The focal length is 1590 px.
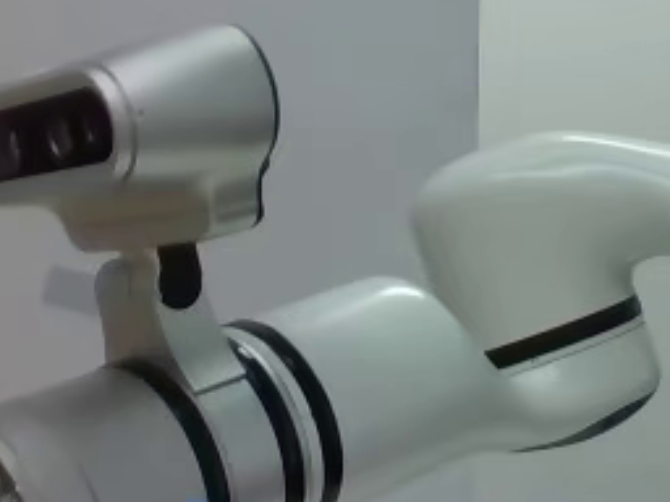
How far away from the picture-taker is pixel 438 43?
78.2 centimetres

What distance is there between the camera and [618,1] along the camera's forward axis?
2434mm

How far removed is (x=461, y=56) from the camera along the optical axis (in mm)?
783

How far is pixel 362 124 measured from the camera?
786mm

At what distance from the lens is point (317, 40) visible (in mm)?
788

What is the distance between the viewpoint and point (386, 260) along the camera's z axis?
2.577 feet

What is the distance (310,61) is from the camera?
78.8cm

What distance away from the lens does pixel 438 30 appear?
30.79 inches

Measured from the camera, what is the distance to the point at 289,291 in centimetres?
79.2
